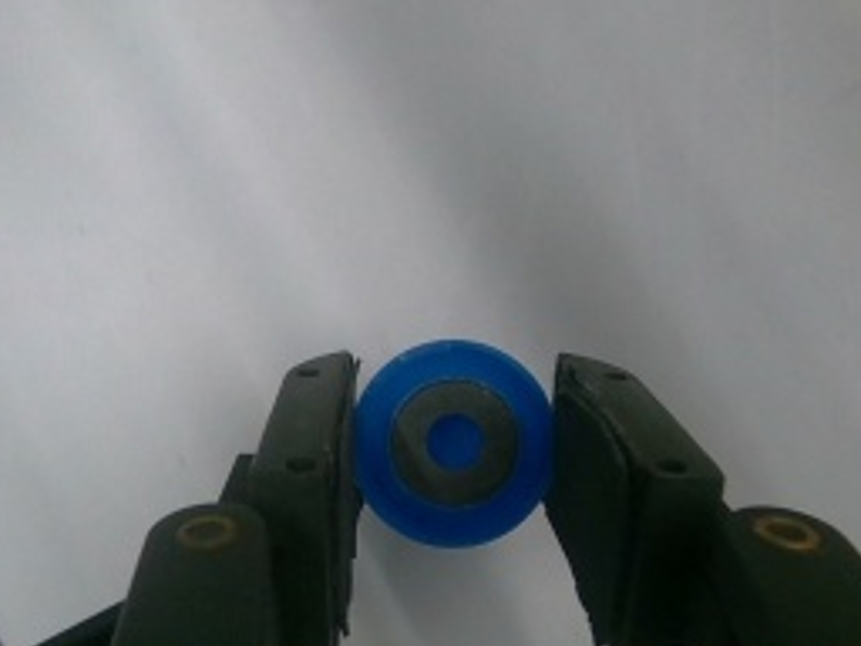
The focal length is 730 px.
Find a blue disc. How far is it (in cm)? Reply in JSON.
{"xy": [452, 405], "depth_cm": 9.0}
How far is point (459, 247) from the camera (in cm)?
13.8
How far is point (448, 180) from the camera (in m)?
0.140
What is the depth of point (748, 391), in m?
0.138
